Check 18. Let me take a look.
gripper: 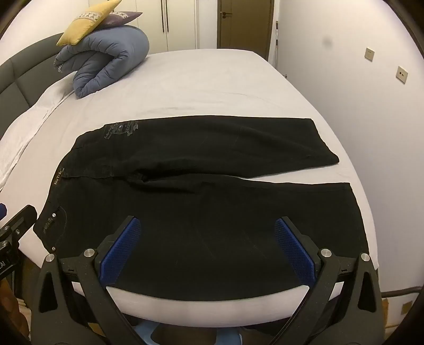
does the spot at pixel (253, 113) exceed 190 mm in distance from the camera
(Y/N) Y
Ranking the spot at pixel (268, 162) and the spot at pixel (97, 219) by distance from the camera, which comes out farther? spot at pixel (268, 162)
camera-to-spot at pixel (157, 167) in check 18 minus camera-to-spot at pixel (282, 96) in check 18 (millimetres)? -216
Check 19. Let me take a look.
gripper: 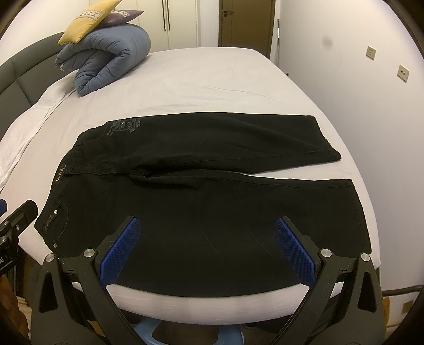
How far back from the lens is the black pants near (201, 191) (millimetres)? 286
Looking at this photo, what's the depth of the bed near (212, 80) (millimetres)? 590
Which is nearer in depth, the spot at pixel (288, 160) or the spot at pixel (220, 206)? spot at pixel (220, 206)
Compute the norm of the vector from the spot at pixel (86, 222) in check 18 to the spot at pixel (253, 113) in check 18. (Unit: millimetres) 519
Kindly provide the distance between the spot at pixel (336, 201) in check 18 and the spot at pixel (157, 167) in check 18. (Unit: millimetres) 381
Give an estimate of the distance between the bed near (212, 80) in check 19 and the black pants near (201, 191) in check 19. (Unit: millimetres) 530
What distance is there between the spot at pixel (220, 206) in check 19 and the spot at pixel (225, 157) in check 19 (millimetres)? 109
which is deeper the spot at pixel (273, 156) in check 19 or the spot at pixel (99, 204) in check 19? spot at pixel (273, 156) in check 19
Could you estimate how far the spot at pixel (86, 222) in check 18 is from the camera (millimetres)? 246
